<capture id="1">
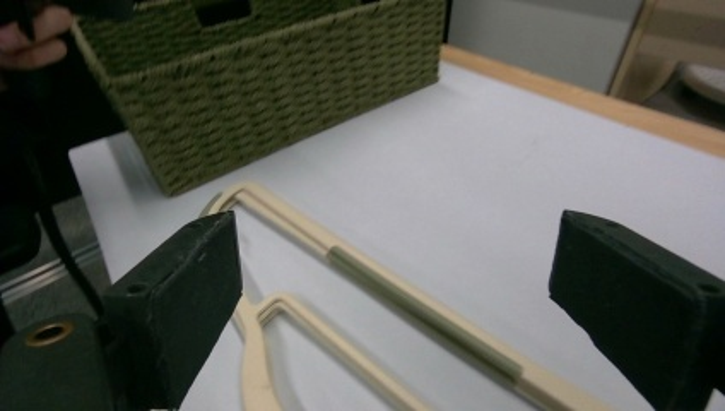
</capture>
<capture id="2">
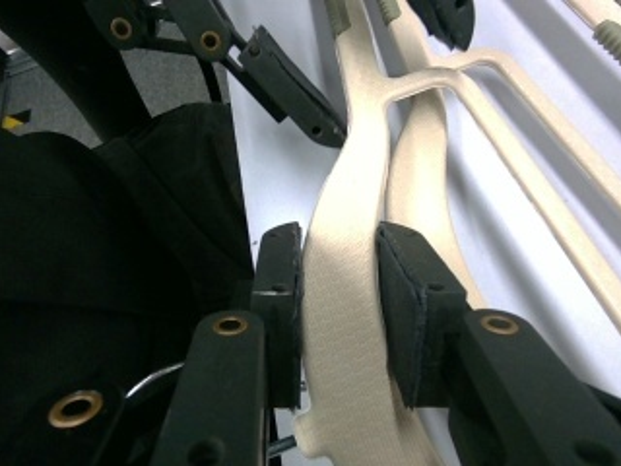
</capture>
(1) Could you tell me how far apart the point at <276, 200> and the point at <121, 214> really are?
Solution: About 13.4 cm.
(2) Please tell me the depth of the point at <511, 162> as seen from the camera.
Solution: About 11.2 cm.
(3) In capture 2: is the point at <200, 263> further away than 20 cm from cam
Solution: Yep.
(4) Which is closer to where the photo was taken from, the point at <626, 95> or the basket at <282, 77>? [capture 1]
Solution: The basket at <282, 77>.
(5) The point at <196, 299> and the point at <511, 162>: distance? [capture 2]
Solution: About 19.2 cm.
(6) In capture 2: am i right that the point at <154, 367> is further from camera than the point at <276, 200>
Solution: Yep.
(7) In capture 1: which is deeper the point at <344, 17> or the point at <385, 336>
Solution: The point at <344, 17>.
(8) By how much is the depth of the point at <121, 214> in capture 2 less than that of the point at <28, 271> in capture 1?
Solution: 92.5 cm.
